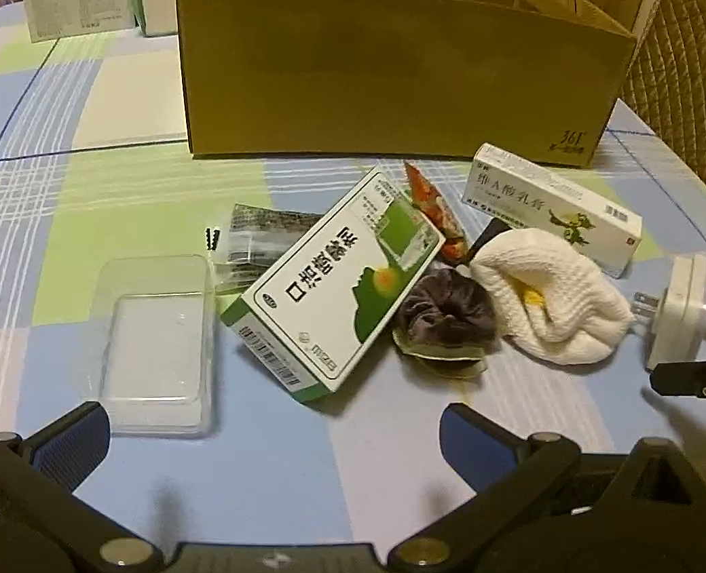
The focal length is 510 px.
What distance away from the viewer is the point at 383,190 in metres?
0.262

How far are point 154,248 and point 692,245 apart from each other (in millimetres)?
425

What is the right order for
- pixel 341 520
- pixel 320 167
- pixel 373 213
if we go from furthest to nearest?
pixel 320 167, pixel 373 213, pixel 341 520

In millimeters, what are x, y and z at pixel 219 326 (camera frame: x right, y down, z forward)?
(-68, 21, 254)

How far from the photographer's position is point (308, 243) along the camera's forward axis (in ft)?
0.740

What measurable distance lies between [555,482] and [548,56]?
0.329 m

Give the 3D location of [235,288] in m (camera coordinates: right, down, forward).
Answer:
(-0.063, 0.001, 0.270)

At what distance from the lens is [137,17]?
1.579 feet

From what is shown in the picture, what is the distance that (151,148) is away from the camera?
1.152ft

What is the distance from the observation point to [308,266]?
0.222 m

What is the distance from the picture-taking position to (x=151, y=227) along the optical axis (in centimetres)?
29.6

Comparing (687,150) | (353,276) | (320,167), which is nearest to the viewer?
(353,276)

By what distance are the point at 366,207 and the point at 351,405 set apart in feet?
0.320

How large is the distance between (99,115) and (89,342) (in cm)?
23.8

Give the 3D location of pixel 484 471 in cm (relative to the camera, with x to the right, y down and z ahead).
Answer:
(3.2, 4.3, 11.1)

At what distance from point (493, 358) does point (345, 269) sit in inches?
3.84

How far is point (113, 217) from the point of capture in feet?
0.977

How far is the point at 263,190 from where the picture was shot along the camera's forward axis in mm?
335

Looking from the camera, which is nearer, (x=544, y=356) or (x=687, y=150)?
(x=544, y=356)

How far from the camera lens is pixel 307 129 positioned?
34.5cm

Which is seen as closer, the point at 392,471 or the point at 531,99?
the point at 392,471

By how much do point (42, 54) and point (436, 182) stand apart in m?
0.447

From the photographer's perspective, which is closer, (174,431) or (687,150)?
(174,431)
